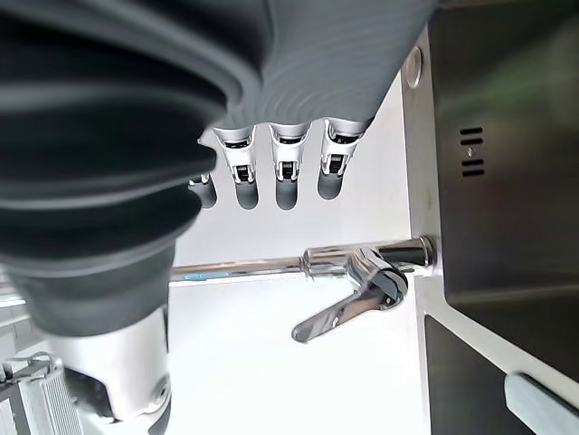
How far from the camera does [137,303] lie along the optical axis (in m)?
0.07

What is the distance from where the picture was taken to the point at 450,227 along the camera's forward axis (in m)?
0.25

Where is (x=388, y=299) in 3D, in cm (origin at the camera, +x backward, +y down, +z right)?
(-22.0, 5.2, 8.7)

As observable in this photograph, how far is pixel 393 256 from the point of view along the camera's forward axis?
0.27 metres

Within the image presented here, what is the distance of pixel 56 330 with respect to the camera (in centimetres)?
6.6

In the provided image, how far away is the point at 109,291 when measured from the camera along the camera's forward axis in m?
0.06

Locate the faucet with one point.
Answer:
(363, 281)

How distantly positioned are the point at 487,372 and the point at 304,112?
0.33 meters

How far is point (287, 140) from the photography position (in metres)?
0.14

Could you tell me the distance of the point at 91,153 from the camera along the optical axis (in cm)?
5.0

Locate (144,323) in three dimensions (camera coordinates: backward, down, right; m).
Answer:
(-0.074, 0.023, -0.034)

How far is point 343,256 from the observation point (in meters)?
0.28

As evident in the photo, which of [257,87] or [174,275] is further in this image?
[174,275]

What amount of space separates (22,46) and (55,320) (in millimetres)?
53

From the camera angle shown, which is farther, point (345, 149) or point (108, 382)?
point (345, 149)

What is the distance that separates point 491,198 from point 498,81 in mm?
98

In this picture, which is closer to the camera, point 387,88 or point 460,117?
point 387,88

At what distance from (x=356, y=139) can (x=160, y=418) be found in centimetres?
14.9
